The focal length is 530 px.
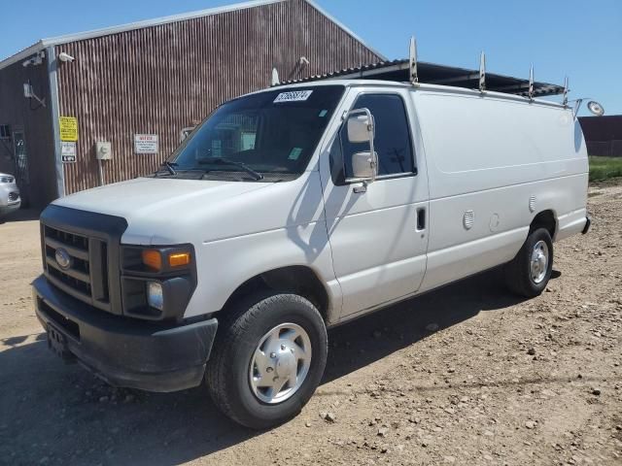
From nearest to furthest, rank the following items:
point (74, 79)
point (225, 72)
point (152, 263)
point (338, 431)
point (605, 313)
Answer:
point (152, 263) < point (338, 431) < point (605, 313) < point (74, 79) < point (225, 72)

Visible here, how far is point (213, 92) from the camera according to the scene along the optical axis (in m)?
16.5

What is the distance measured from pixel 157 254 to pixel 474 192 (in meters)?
3.07

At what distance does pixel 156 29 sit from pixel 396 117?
12753 mm

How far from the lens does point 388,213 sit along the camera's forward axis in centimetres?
396

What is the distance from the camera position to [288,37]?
18203 mm

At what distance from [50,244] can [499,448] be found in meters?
3.19

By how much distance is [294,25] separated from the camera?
18375 millimetres

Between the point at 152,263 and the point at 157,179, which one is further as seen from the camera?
the point at 157,179

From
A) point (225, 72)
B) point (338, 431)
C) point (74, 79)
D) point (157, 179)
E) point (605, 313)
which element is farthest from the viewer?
point (225, 72)

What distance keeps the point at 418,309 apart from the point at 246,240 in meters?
3.18

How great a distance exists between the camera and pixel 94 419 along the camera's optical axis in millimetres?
3604

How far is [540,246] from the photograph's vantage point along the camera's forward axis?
6.02 meters

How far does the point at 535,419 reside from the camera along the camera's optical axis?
11.4ft

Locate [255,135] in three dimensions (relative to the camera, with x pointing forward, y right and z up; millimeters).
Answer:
(4102, -432, 755)

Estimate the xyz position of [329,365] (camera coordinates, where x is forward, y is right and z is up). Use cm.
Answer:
(442, 16, -111)

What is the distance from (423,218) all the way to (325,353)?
1.39 metres

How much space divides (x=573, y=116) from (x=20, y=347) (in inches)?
265

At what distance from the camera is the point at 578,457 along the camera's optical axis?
10.0 ft

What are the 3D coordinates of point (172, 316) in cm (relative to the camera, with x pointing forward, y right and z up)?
(288, -75, -45)

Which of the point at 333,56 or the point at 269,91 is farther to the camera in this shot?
the point at 333,56

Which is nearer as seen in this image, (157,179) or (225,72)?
(157,179)

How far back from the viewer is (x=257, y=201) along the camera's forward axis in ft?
10.5
